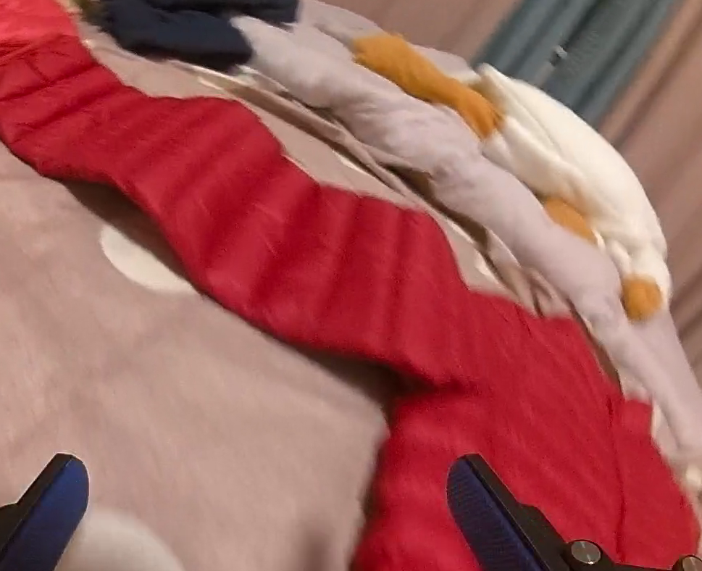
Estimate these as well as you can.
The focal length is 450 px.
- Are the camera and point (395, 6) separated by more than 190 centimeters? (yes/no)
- No
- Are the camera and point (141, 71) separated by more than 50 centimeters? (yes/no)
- No
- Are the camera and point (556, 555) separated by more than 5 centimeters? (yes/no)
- Yes
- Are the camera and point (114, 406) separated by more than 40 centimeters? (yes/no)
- No
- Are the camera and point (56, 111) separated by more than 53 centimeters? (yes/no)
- No
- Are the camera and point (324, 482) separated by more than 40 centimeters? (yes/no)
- No
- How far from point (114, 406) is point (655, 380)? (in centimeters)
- Approximately 68.4 centimeters
